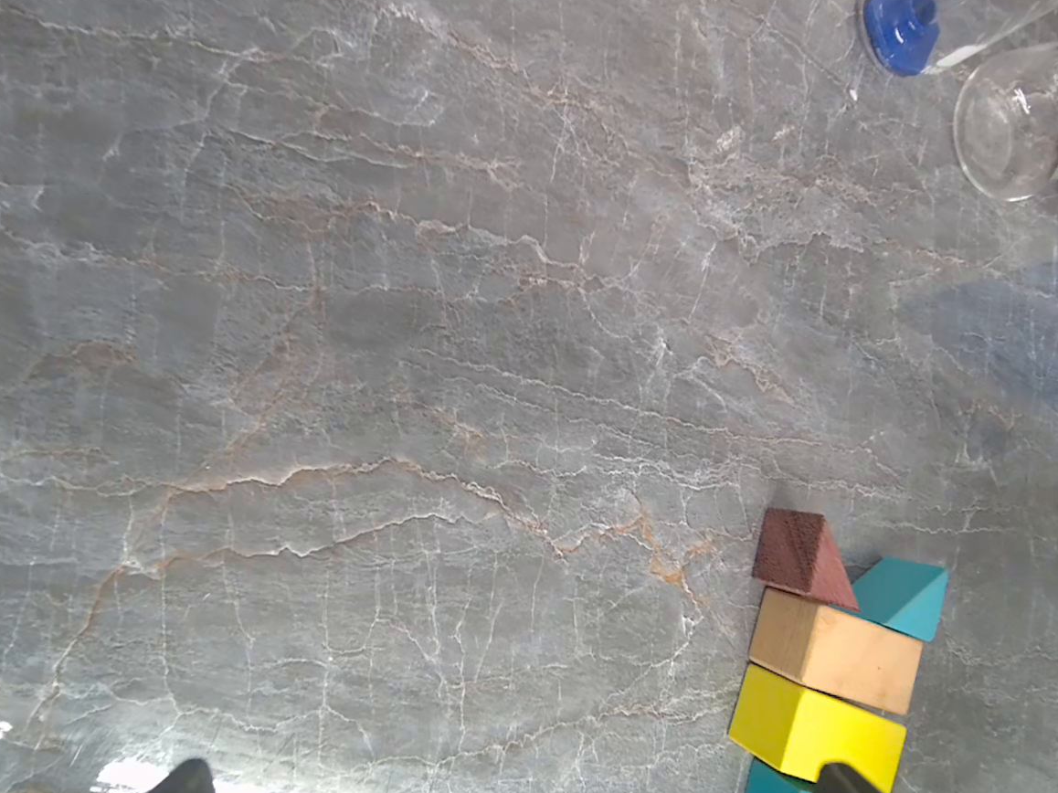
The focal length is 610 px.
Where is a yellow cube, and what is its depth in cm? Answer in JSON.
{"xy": [798, 730], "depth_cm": 22.5}
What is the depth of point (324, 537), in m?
0.19
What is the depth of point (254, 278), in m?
0.18
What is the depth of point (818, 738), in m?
0.23
